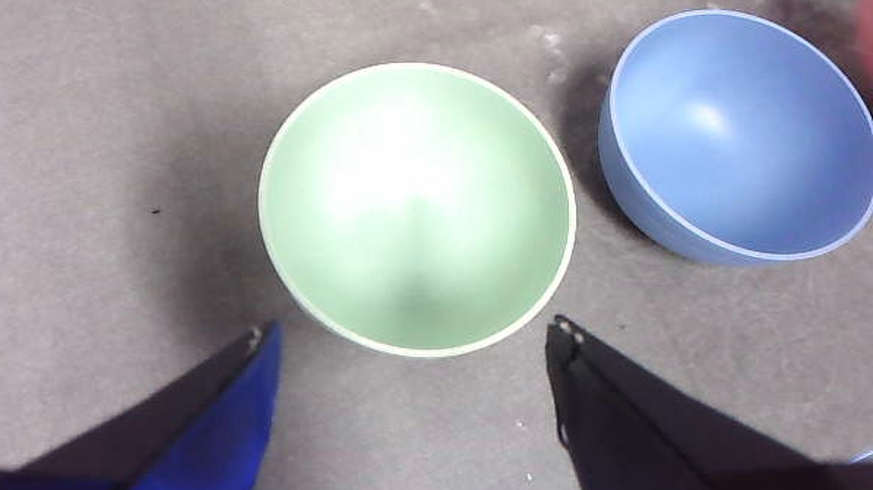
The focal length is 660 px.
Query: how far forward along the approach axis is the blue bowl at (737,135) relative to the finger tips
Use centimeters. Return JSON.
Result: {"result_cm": 30.3}
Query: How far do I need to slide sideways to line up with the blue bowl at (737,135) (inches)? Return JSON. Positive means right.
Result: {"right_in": 7.9}
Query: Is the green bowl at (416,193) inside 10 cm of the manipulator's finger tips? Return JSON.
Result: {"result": false}
